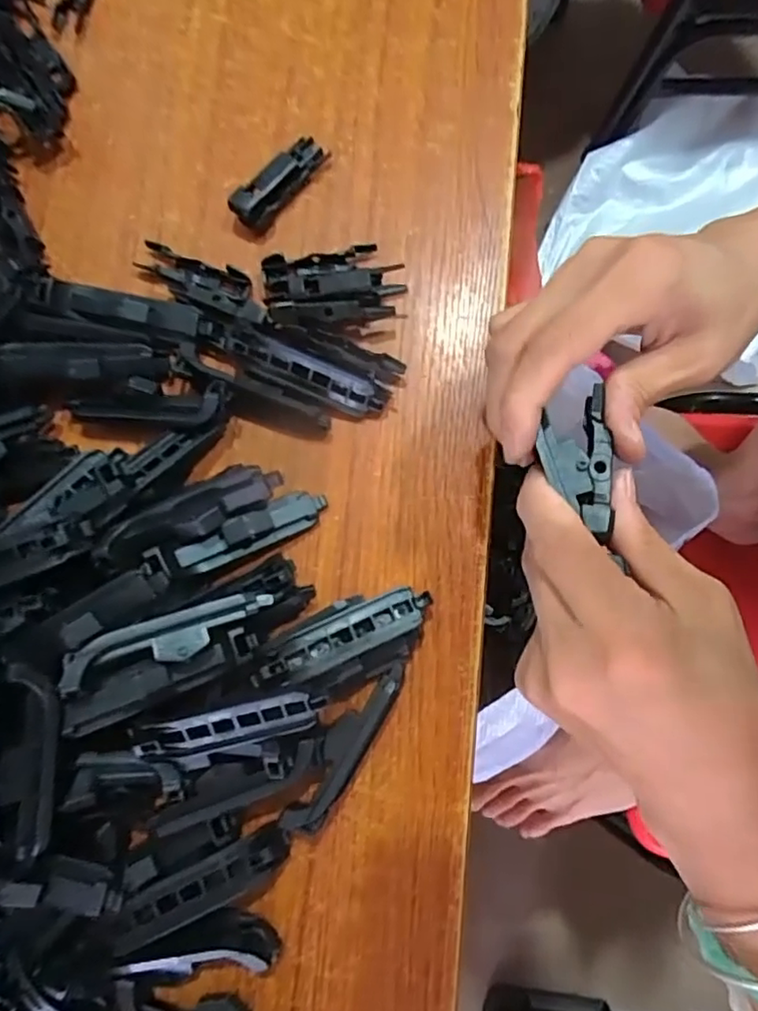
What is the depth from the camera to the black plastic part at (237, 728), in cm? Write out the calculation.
Opposite edges: (132, 749), (318, 706)
Real size across the view ≈ 7.3 cm
Size in the image = √((318 - 132)² + (749 - 706)²) = 191 px
Focal length ≈ 600 px
Distance = focal length × real size / size in the image = 600 × 7.3 / 191 = 22.9 cm
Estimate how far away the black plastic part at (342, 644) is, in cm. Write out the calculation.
Opposite edges: (261, 686), (428, 593)
Real size across the view ≈ 7.9 cm
Size in the image = √((428 - 261)² + (686 - 593)²) = 191 px
Distance = focal length × real size / size in the image = 600 × 7.9 / 191 = 24.8 cm
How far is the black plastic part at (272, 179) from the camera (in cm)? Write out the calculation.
Opposite edges: (314, 140), (239, 222)
Real size across the view ≈ 5.4 cm
Size in the image = √((314 - 239)² + (222 - 140)²) = 111 px
Distance = focal length × real size / size in the image = 600 × 5.4 / 111 = 29.2 cm
